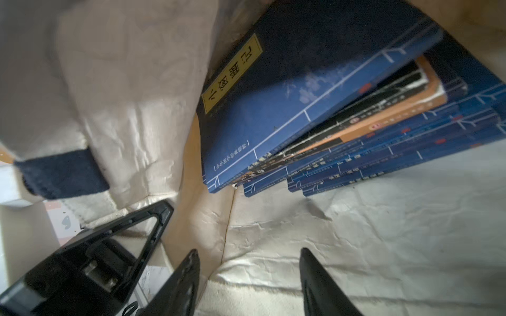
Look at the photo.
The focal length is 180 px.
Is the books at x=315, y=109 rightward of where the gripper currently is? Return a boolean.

True

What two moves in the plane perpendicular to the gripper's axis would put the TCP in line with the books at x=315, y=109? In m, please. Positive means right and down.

(0.044, -0.060)

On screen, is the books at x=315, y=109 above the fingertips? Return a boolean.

True

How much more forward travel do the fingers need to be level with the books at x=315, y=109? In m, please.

0.061

